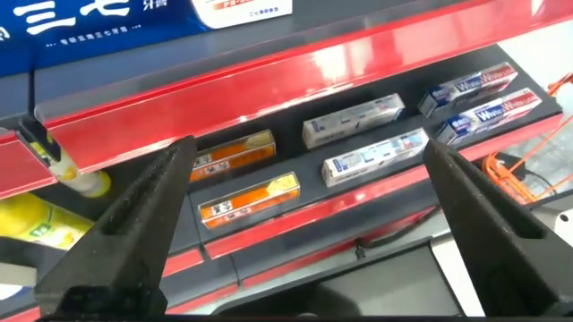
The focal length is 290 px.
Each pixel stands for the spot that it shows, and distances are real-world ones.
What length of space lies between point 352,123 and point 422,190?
1.710ft

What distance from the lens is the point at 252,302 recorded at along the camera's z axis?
10.32 inches

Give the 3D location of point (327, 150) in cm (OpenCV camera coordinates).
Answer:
(8.5, -3.0, 62.7)

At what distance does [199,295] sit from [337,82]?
84.9 cm

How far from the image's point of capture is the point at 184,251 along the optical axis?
1.777 ft

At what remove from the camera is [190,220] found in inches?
22.13

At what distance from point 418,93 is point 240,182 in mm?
462

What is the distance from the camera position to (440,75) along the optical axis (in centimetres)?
70.6

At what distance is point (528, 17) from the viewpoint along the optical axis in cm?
25.5

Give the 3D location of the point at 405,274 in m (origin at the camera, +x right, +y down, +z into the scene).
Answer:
(0.110, 0.102, 0.272)

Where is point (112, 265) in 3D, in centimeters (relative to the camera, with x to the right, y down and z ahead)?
(-4.3, 2.4, 7.0)

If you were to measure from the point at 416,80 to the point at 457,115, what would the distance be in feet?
0.453

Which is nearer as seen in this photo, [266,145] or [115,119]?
[115,119]

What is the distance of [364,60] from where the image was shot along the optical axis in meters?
0.223

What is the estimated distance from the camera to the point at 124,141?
192 millimetres

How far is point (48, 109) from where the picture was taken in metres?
0.169

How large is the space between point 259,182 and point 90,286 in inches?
20.74

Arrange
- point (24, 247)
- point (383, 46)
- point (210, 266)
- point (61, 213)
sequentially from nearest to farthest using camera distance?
point (383, 46) → point (61, 213) → point (24, 247) → point (210, 266)

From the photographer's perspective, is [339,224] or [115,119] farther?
[339,224]

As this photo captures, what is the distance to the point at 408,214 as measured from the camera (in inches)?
37.95

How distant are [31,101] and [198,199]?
415mm

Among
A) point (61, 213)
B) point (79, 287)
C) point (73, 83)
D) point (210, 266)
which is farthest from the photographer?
point (210, 266)

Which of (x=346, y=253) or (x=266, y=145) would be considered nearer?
(x=266, y=145)
